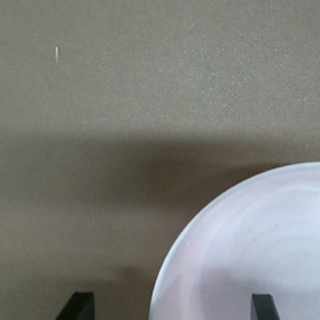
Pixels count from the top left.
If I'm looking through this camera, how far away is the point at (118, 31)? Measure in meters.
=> Roughly 0.192 m.
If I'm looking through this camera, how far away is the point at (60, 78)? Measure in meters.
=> Roughly 0.197 m.
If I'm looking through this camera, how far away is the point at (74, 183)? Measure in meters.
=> Roughly 0.200 m.
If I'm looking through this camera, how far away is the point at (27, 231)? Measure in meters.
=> Roughly 0.204 m.
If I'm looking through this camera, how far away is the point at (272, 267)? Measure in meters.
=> Roughly 0.193 m.
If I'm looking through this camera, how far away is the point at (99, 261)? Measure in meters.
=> Roughly 0.202 m.
